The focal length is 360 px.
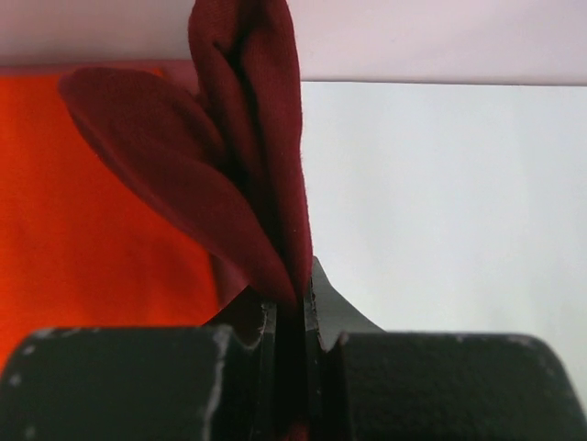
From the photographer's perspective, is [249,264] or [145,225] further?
[145,225]

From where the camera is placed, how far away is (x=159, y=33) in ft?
0.77

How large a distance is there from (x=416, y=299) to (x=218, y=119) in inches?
12.50

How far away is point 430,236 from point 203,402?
38.1 centimetres

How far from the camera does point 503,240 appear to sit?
415 millimetres

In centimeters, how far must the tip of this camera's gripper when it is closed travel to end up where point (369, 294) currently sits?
22.1

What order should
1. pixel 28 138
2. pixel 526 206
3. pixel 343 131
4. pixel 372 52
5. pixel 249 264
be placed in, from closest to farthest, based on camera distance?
1. pixel 249 264
2. pixel 28 138
3. pixel 372 52
4. pixel 343 131
5. pixel 526 206

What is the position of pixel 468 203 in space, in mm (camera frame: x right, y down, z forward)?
(193, -22, 401)

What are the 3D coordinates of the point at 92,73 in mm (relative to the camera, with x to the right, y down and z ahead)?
(-60, -44, 105)

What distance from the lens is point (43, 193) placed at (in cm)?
23.2

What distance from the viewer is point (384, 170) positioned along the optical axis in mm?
366

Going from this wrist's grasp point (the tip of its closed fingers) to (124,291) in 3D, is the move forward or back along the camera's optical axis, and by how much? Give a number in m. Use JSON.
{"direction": "forward", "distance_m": 0.097}

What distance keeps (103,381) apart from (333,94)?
353 millimetres

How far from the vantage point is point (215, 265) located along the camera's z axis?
27.1 cm

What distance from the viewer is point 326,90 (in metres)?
0.35

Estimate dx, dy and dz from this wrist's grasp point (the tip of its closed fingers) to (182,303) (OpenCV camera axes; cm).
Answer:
(-8.0, 4.0, 10.9)

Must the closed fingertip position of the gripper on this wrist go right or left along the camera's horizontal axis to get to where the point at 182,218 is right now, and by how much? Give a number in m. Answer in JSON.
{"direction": "left", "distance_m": 0.032}

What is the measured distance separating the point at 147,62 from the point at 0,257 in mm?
165

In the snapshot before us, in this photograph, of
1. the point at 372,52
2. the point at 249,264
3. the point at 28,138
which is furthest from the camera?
the point at 372,52

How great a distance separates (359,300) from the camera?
0.35m

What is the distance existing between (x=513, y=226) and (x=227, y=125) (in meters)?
0.42

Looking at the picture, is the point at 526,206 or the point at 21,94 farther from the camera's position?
the point at 526,206

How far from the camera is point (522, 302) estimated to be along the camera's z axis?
16.56 inches

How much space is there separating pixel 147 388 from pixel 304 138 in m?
0.32

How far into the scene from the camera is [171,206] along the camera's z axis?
0.347 feet

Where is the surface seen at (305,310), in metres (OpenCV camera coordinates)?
(0.002, 0.022, 0.092)

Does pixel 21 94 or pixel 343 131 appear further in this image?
pixel 343 131
